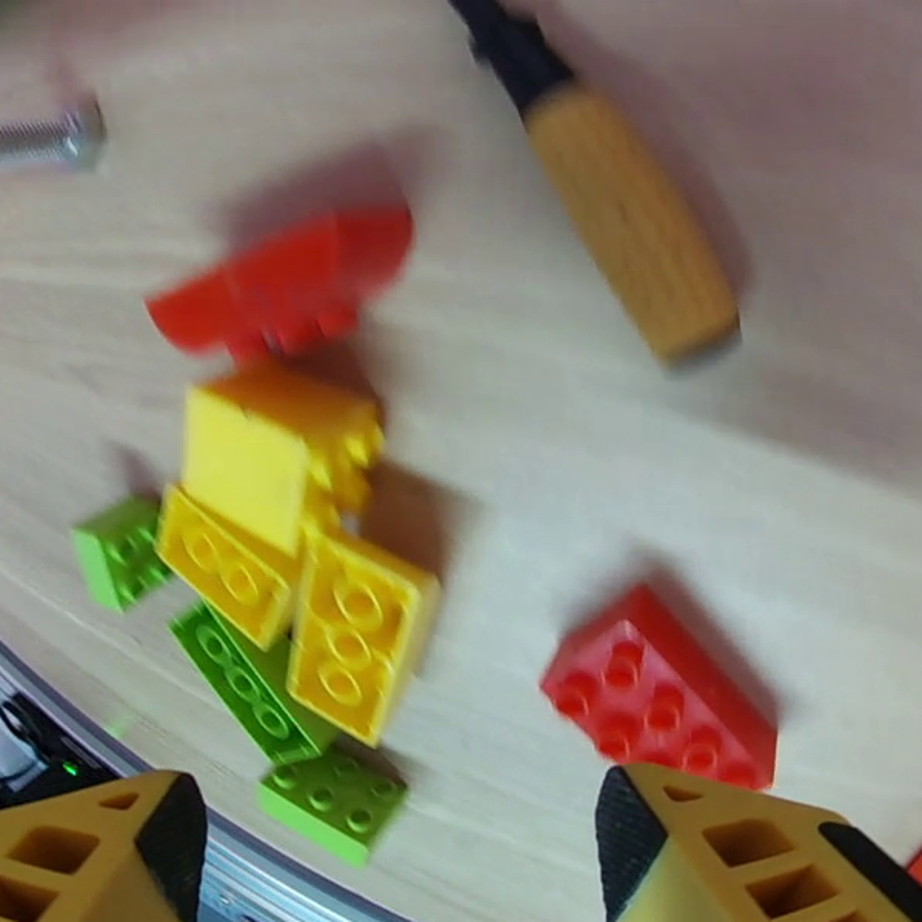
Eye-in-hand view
[request] is it lined up with the yellow lego at pixel (364, 602) within 1cm or not
Answer yes or no.
[reply] No
[request] is it lined up with the red lego at pixel (630, 678) within 3cm or not
Answer yes or no.
[reply] No
[request] side-to-side offset of the screwdriver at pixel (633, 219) from fingertips
Answer in centimeters. Count right as positive.
[reply] 4.0
[request] vertical gripper-frame offset to the screwdriver? Answer in centimeters. Count up as positive.
[reply] 8.0
[request] How far away from the viewer does the yellow lego at pixel (364, 602) sit? Answer in centimeters.
[reply] 16.9
[request] How far ahead of the fingertips, along the approach axis, is the red lego at pixel (630, 678)? Answer in centimeters.
[reply] 4.3
